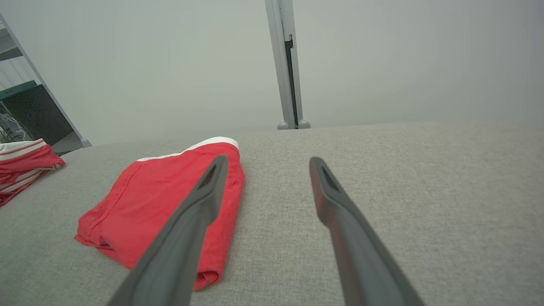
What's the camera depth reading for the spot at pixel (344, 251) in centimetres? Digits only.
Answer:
6.6
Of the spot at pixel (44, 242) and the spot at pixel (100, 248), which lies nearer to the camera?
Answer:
spot at pixel (100, 248)
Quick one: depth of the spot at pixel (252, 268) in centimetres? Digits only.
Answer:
17.8
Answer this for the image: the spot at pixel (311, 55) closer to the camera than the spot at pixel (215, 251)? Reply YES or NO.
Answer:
NO
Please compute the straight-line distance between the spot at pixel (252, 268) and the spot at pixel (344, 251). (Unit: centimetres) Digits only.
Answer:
13.8
